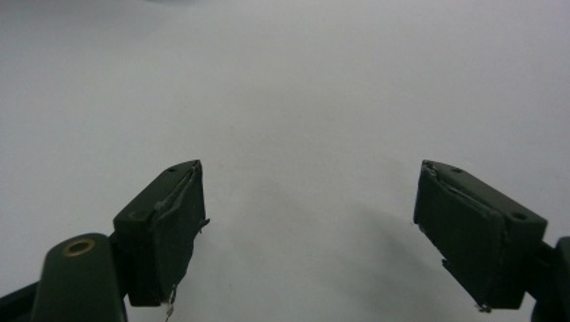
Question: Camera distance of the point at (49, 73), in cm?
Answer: approximately 16.9 centimeters

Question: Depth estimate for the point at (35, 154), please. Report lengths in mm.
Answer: approximately 141 millimeters

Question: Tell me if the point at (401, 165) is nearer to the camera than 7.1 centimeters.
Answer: no

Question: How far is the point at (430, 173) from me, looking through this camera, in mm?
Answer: approximately 87 millimeters

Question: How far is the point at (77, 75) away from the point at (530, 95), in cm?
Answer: approximately 25.8 centimeters

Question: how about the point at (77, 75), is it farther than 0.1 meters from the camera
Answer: yes

